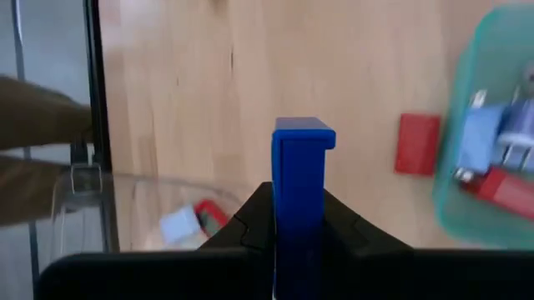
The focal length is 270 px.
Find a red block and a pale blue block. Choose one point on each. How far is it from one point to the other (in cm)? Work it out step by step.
Red block: pixel (418, 142), depth ≈ 27.3 cm
Pale blue block: pixel (178, 223), depth ≈ 36.7 cm
Offset in the image plane ≈ 29.4 cm
Depth offset = 36.7 − 27.3 = 9.4 cm
Total distance = √(offset in the image plane² + depth offset²) = √(29.4² + 9.4²) = 30.9 cm
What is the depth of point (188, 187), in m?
0.376
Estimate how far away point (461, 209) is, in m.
0.268
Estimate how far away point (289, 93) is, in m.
0.330
